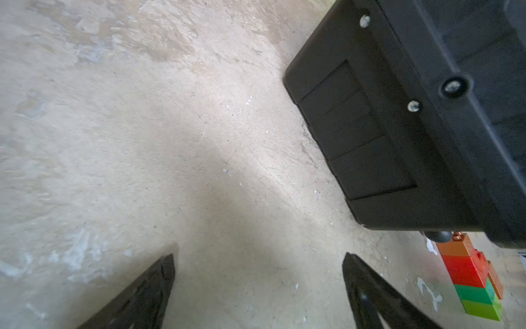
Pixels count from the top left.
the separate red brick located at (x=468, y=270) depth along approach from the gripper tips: 101 mm.
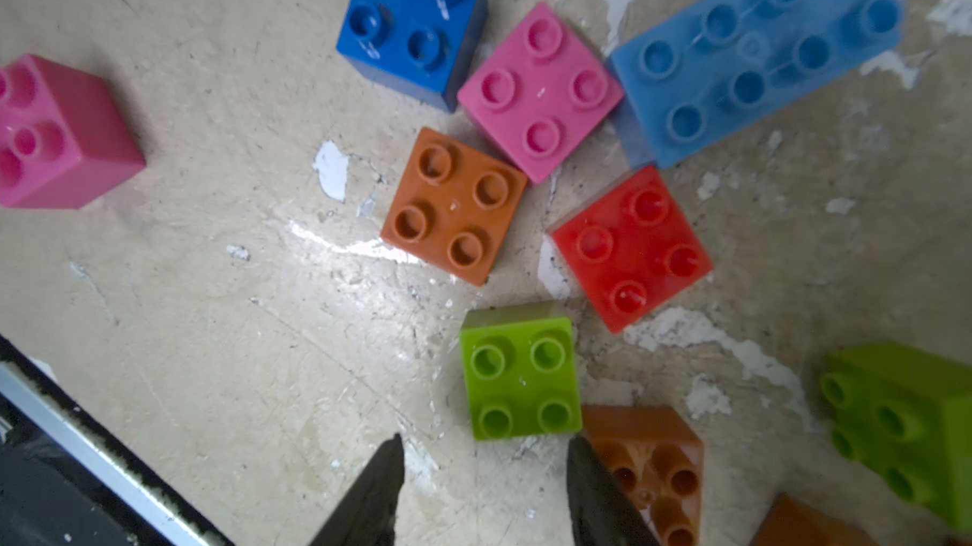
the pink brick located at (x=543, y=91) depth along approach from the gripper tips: 39 mm.
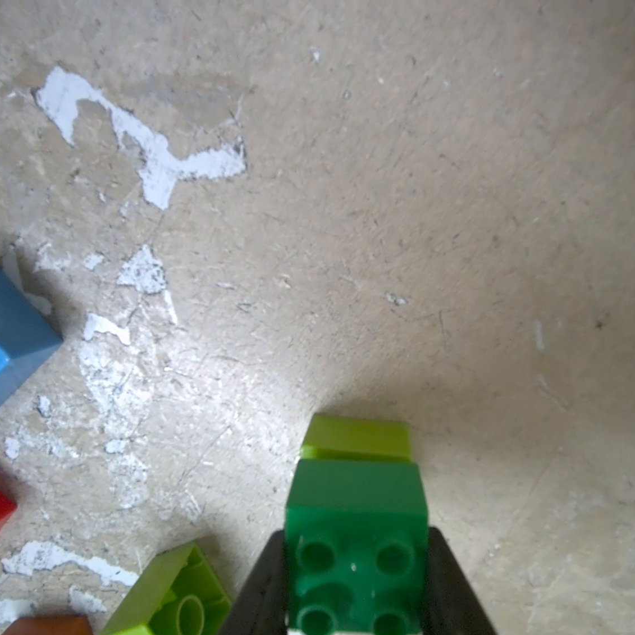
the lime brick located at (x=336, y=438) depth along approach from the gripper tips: 24 mm.
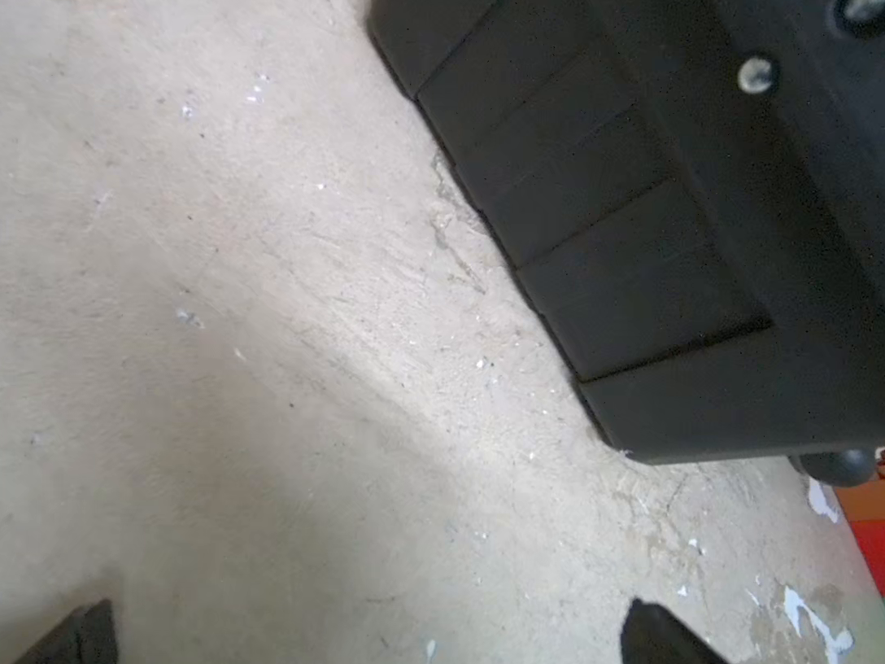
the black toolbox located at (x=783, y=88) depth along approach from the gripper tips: 56 mm.
